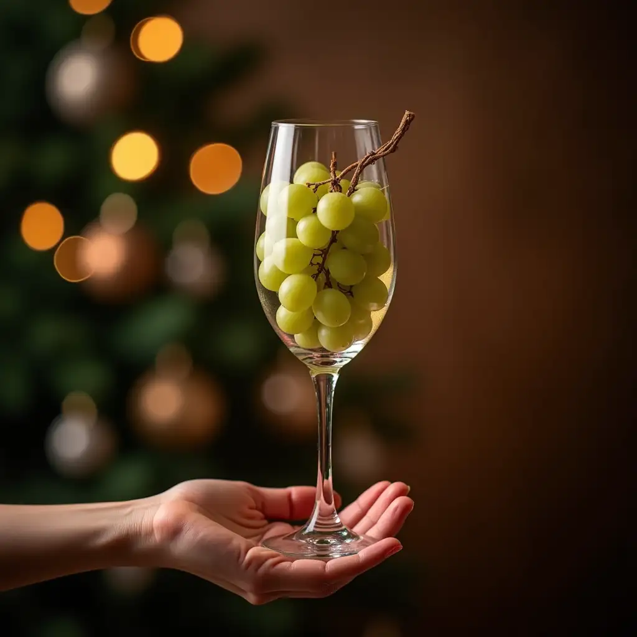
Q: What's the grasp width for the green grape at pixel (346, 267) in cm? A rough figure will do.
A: about 2 cm
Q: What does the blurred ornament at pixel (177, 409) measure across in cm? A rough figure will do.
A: about 7 cm
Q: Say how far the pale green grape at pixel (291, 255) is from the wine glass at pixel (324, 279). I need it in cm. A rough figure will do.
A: about 2 cm
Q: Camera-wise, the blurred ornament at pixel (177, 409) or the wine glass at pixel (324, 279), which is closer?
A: the wine glass
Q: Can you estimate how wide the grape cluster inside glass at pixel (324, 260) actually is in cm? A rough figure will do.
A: about 7 cm
